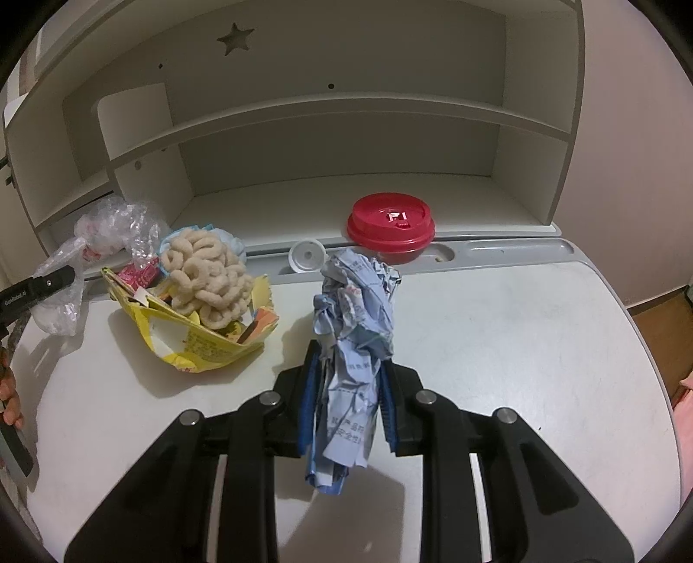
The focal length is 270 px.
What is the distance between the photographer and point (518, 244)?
237 millimetres

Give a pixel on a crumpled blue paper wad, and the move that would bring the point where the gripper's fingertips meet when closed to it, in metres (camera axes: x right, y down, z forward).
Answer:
[355, 338], offset (0.003, -0.018, -0.030)

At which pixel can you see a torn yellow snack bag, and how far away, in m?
[203, 342], 0.125 m

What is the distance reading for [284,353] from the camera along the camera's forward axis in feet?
0.54

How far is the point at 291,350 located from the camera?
0.547 feet

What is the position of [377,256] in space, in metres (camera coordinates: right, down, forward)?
(0.027, -0.028, 0.231)

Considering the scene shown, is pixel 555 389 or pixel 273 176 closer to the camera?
pixel 555 389

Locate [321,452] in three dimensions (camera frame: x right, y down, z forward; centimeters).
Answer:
(-0.8, 5.5, 7.6)

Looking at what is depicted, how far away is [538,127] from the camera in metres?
0.18

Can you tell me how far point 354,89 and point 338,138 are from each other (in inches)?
2.93

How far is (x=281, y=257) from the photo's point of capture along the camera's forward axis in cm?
23.7

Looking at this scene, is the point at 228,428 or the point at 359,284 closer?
the point at 228,428

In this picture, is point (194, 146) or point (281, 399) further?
point (194, 146)

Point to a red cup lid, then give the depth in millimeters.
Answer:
[390, 224], 225 millimeters

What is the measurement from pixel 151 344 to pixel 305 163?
323 mm

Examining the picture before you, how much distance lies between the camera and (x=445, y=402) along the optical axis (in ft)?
0.25

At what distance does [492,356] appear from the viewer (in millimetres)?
153

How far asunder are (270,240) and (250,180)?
167 millimetres

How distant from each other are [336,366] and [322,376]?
0.035ft

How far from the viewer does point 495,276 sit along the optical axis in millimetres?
206
